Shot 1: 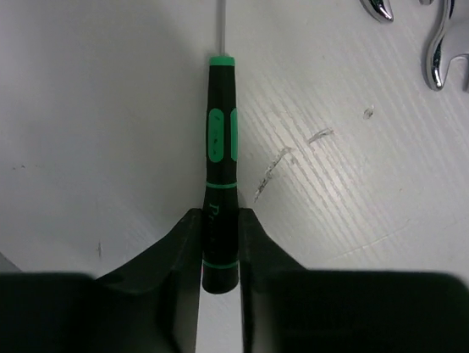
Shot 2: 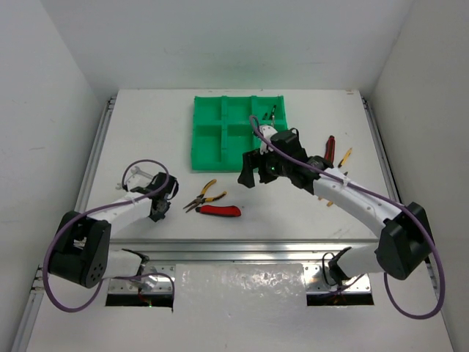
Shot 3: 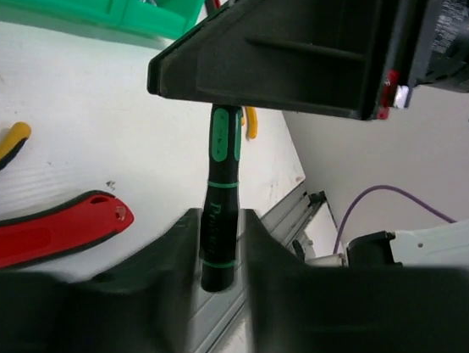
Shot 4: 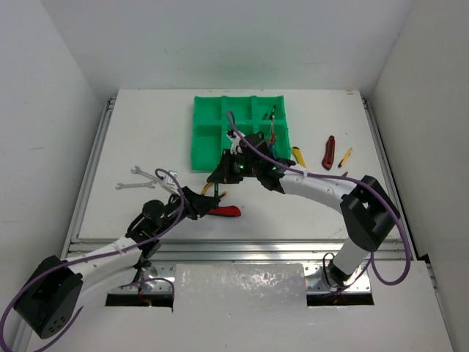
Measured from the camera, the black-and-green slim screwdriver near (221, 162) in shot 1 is 5.2 in away.
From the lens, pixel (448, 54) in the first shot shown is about 5.2 in away.
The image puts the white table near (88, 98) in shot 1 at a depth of 5.1 in.
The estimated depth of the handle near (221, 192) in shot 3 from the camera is 5.0 in.
